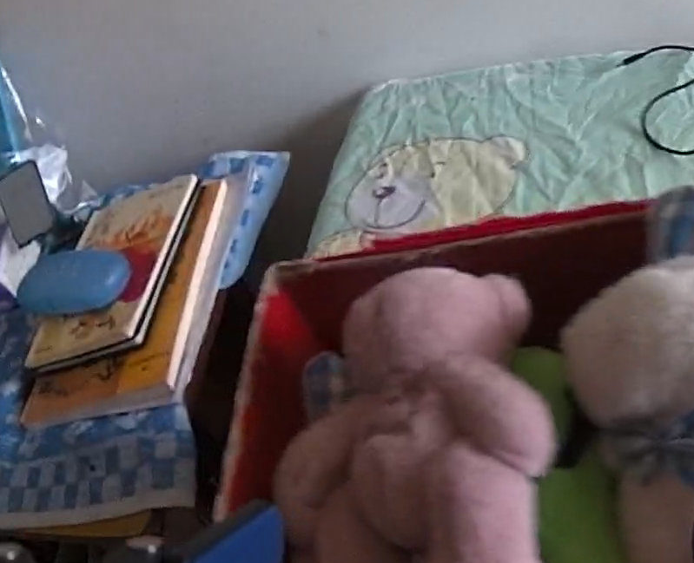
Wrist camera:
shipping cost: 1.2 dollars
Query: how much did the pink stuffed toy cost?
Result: i can't tell what it cost from a photo.
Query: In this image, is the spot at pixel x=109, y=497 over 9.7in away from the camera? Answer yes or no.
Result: yes
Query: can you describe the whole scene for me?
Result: a red-sided box holding stuffed toys, including a pink one, sits in the foreground. to its left there are some books with a blue rounded object on top, resting on a blue patterned cloth. behind the box is a pale green surface with a cartoon bear on it, against a plain wall.
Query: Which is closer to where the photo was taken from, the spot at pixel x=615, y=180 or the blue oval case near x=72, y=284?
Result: the spot at pixel x=615, y=180
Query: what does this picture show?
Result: it shows soft toys in an open box next to a small stack of books on a blue cloth.
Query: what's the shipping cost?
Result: the shipping cost is 1.2 dollars.
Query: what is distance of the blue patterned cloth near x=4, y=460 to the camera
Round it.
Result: 20in
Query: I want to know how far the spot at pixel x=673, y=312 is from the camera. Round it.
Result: 7in
